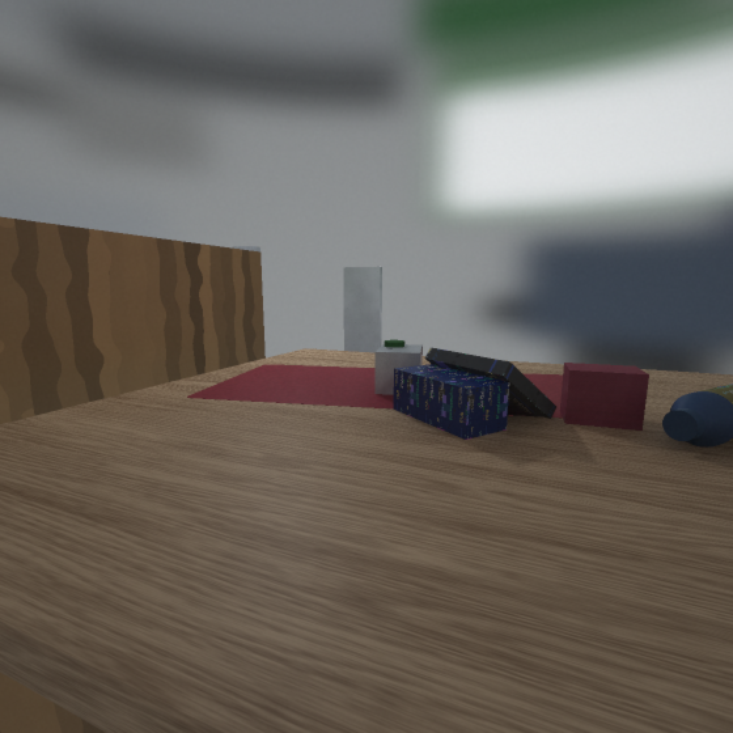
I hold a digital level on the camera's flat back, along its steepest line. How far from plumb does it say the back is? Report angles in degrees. 10 deg.
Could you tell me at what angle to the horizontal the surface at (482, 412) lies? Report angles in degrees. 90 deg.
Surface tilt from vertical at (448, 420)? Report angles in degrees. 0 deg.
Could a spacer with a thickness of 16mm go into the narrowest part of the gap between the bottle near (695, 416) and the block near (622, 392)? Yes.
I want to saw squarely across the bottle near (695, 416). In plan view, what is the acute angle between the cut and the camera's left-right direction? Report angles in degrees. 61 deg.
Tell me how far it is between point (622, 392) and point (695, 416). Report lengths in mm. 81mm.
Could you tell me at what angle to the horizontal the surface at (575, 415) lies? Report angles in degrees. 90 deg.
